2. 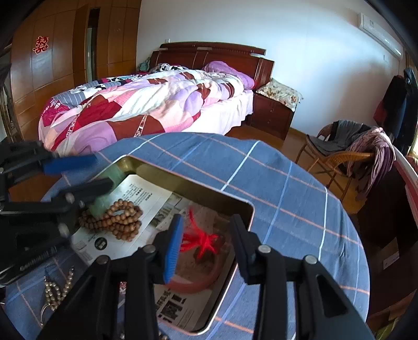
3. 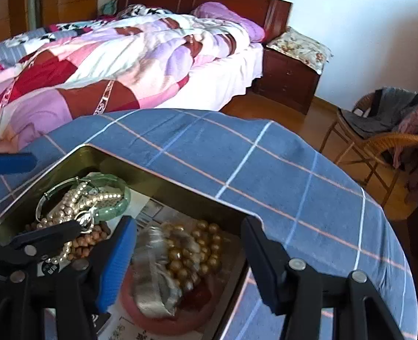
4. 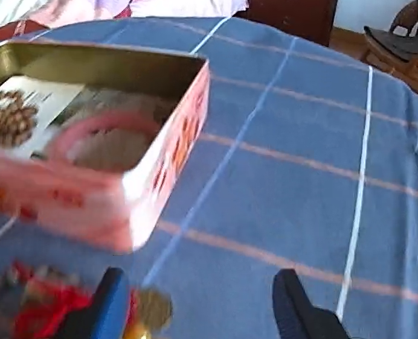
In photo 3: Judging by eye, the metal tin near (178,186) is 19.3 centimeters from the camera.
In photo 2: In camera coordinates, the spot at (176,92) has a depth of 71.3 centimeters.
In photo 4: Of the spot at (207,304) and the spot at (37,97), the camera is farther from the spot at (37,97).
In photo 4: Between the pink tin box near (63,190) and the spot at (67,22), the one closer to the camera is the pink tin box near (63,190).
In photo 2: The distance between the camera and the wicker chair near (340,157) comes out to 64.3 centimeters.
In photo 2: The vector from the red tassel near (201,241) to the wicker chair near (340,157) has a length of 90.8 centimeters.
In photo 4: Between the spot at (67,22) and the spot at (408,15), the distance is 118.5 centimeters.
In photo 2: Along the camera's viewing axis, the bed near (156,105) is 66.8 centimeters out.
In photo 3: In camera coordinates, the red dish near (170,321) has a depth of 14.0 centimeters.
